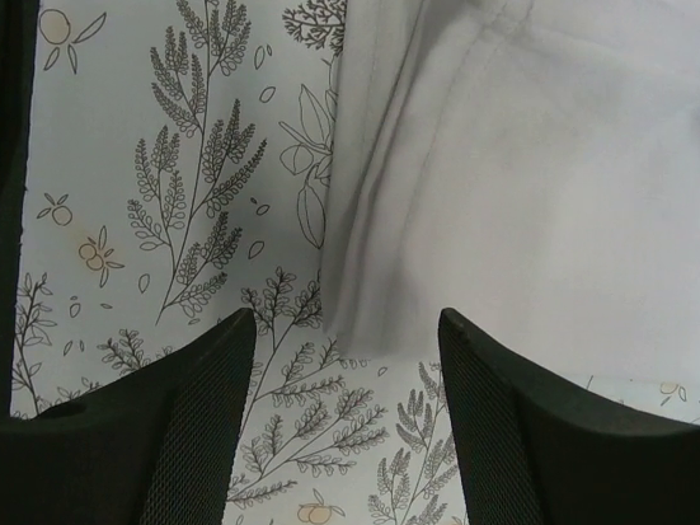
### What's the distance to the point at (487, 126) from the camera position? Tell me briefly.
The point at (487, 126) sits 157 mm from the camera.

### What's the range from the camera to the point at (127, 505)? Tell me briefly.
Relative to the camera, the point at (127, 505) sits at a depth of 66 mm.

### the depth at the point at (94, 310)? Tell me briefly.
The distance from the camera to the point at (94, 310) is 159 mm.

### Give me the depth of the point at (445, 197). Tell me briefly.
The range from the camera to the point at (445, 197) is 163 mm.

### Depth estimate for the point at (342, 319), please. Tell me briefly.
The point at (342, 319) has a depth from the camera of 173 mm.

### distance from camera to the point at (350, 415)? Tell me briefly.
The estimated depth of the point at (350, 415) from the camera is 187 mm.

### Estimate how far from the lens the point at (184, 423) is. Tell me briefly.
The point at (184, 423) appears at a camera distance of 88 mm.

